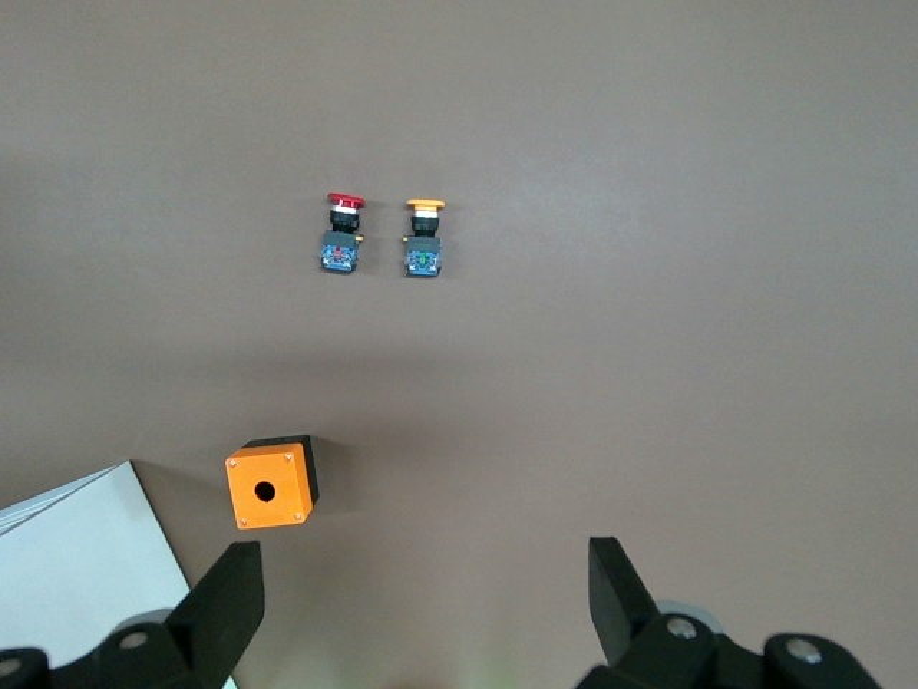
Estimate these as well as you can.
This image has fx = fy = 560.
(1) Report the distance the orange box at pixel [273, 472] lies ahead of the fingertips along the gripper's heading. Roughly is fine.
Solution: 39cm forward.
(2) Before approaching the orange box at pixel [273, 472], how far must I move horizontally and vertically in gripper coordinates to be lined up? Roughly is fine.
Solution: 18cm left; 11cm down.
